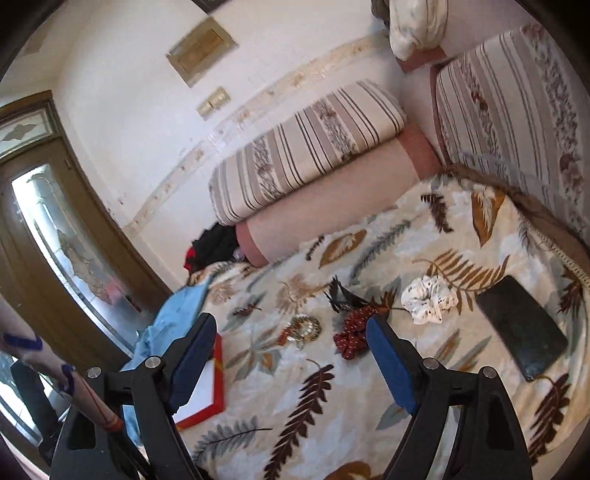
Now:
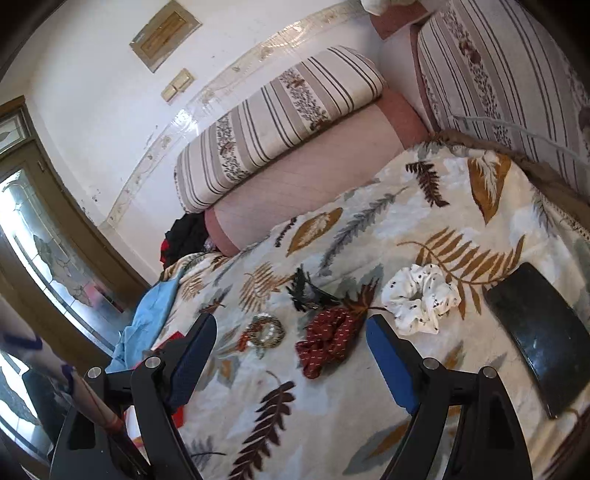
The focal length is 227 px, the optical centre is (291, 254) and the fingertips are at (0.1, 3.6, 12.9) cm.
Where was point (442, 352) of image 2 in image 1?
[444, 338]
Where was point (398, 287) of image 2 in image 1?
[414, 291]
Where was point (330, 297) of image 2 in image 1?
[360, 300]
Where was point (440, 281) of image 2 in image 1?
[443, 287]
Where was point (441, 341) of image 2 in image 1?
[443, 330]
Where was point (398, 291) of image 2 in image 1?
[413, 294]
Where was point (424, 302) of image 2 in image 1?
[431, 301]
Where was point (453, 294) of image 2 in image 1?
[452, 296]
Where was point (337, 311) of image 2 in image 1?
[367, 309]
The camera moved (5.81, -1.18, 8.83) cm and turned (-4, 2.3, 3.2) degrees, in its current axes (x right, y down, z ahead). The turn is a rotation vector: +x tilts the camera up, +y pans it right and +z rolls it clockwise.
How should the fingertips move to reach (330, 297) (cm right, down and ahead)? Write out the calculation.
Match in image 1: (360, 300)
Lens distortion: too large to triangulate
Depth by eye ≈ 30.4 cm
Right of the camera ≈ 5.4 cm
Down from the camera ≈ 5.9 cm
Offset = (right, down, depth) - fingertips = (5.4, 5.9, 30.4) - (0.1, 3.6, 12.9) = (5.3, 2.3, 17.5) cm
Between the fingers? no
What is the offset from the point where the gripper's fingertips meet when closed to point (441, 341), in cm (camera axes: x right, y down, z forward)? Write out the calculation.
Match in image 1: (443, 330)
Lens distortion: significant, but it mostly cancels in the depth
Corrected for the turn = (443, 330) rotated by (4, -2.3, -3.2) degrees = (431, 303)
Parallax in y = 303 - 341 = -38 px
Pixels from centre = 303 - 254 = 49 px
Depth = (focal length × move down - pixels from centre × move ahead) / parallax = (227 × (-1.18) - 49 × 8.83) / (-38) = (-267.86 - 432.67) / (-38) = -700.53 / (-38) = 18.4 cm
Right of the camera ≈ 15.5 cm
Down from the camera ≈ 9.0 cm
Offset = (right, down, depth) - fingertips = (15.5, 9.0, 18.4) - (0.1, 3.6, 12.9) = (15.4, 5.4, 5.5) cm
Between the fingers? no
